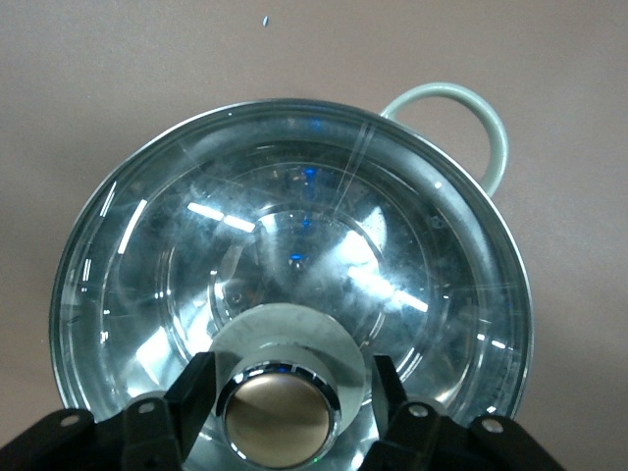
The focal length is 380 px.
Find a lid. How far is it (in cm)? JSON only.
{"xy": [315, 205], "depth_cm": 24.0}
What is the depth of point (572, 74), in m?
0.29
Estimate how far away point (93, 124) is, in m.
0.30
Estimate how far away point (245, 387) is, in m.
0.13
